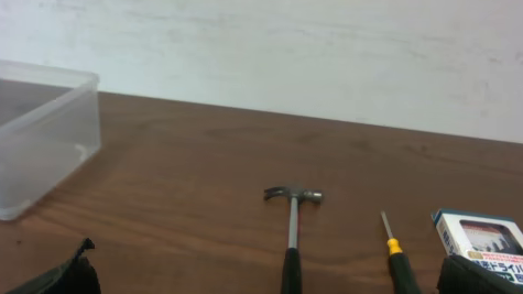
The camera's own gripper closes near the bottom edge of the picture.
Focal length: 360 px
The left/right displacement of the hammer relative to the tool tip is 0.036 m to the right.
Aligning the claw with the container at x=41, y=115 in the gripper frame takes 0.219 m to the left and 0.036 m down.
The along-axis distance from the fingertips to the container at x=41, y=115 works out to 0.258 m.
